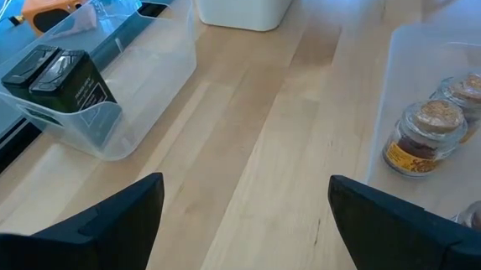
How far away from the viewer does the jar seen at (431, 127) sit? 18.7 cm
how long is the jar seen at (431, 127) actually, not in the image 6.5 cm
